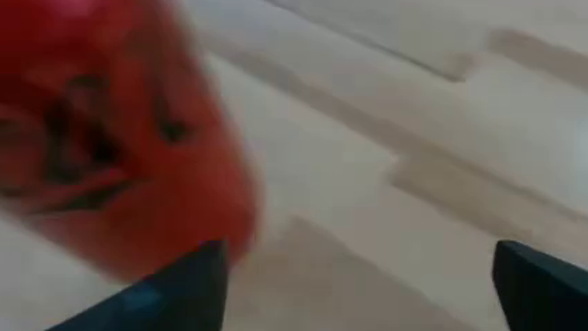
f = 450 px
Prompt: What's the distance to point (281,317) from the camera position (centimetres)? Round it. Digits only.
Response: 15

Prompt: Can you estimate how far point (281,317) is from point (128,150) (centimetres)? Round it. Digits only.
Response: 8

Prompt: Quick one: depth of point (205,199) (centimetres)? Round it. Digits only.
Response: 13

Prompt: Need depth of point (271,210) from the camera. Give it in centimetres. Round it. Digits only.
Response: 18

